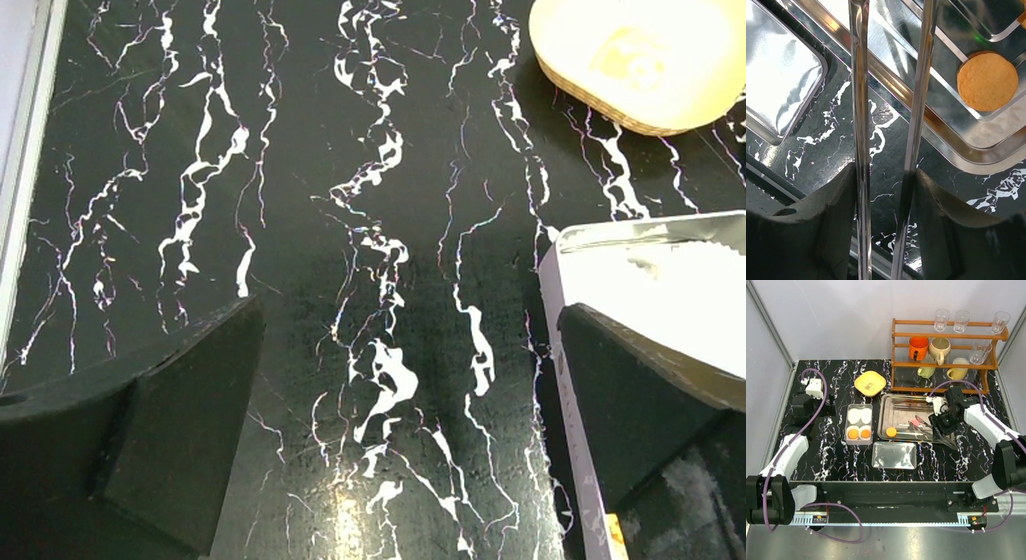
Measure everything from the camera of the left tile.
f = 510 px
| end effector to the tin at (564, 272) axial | 8.1 cm. |
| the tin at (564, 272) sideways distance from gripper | 7.5 cm right. |
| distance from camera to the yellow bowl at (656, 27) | 36.9 cm. |
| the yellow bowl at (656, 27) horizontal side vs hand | Right. |
